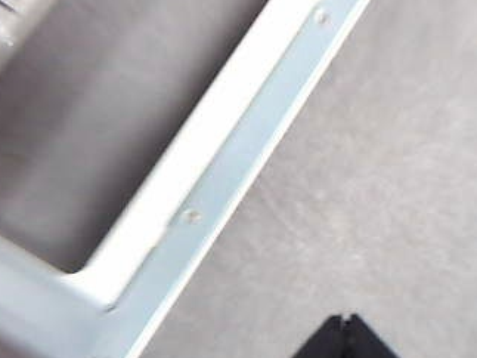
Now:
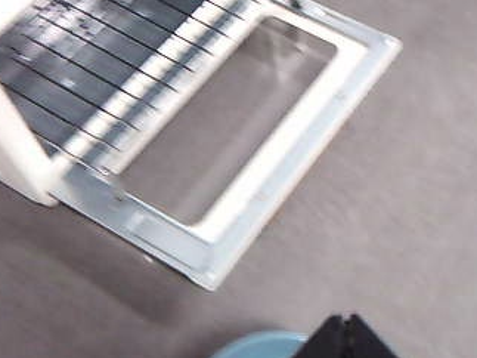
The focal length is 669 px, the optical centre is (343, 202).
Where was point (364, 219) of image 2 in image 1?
[354, 228]
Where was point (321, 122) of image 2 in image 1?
[292, 72]
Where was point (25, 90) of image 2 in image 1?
out of view
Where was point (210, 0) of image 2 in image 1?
out of view
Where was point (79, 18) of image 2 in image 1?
out of view
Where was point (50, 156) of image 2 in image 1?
out of view
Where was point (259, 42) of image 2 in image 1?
out of view
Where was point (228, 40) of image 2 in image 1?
out of view
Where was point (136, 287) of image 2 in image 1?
out of view
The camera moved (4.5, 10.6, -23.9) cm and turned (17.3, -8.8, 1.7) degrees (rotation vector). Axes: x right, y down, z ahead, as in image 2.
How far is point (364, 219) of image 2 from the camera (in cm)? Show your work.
In image 1: (354, 228)
Lens distortion: small
Without the rotation = (354, 228) rotated by (-17.3, 8.8, -1.7) degrees = (467, 440)
Parallax in y = 440 − 219 = 221 px
Pixels from centre = 440 − 202 = 238 px
Depth = (focal length × move down − pixels from centre × move ahead) ÷ parallax = (669 × 10.6 − 238 × (-23.9)) ÷ 221 = (7091.4 − (-5688.2)) ÷ 221 = 12779.6 ÷ 221 = 57.8 cm
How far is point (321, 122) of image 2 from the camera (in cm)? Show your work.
In image 1: (292, 72)
Lens distortion: small
Without the rotation = (292, 72) rotated by (-17.3, 8.8, -1.7) degrees = (395, 276)
Parallax in y = 276 − 122 = 154 px
Pixels from centre = 276 − 202 = 74 px
Depth = (focal length × move down − pixels from centre × move ahead) ÷ parallax = (669 × 10.6 − 74 × (-23.9)) ÷ 154 = (7091.4 − (-1768.6)) ÷ 154 = 8860 ÷ 154 = 57.5 cm
